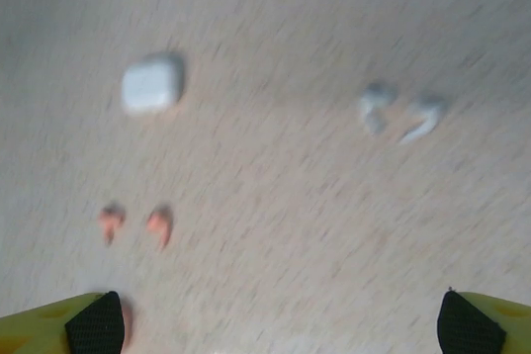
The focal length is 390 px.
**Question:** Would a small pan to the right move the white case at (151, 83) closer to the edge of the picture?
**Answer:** Yes.

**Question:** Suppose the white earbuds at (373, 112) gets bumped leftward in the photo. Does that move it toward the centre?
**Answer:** Yes.

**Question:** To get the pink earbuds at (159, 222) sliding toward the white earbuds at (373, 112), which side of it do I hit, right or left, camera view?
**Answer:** Left.

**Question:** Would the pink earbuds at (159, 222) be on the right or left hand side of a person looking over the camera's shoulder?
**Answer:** Left.

